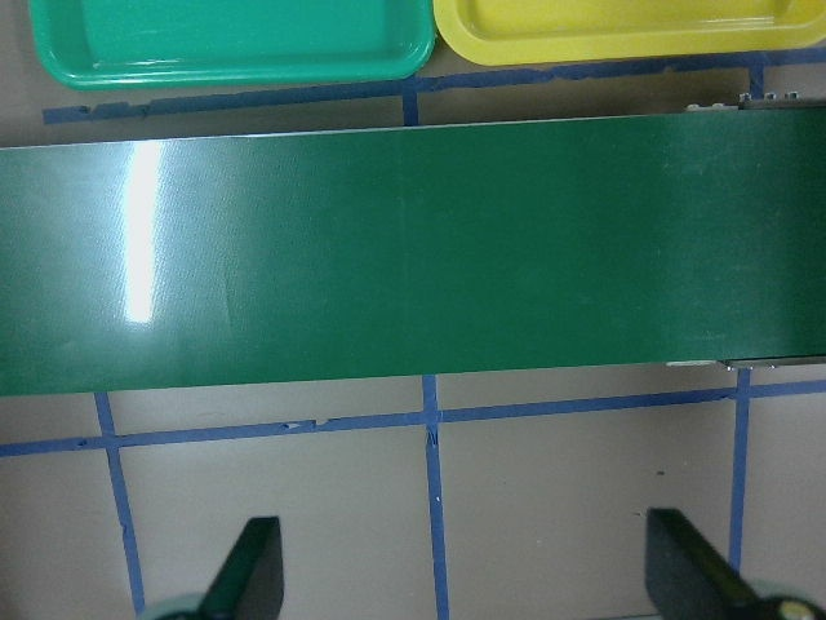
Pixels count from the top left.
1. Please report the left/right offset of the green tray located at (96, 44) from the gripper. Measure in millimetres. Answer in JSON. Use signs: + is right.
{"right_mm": -224}
